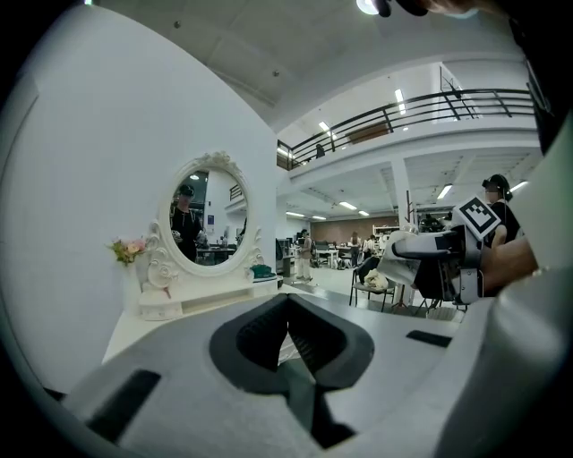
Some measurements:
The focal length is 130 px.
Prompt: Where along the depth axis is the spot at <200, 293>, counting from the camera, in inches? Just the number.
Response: 21.7

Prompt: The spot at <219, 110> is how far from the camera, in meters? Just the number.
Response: 0.721

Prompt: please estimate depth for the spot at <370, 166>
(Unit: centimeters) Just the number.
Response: 216.8

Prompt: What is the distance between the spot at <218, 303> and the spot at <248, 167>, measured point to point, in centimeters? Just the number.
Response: 88.0

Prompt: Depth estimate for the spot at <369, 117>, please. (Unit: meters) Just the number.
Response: 2.276

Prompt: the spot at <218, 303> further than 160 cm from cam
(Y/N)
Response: N

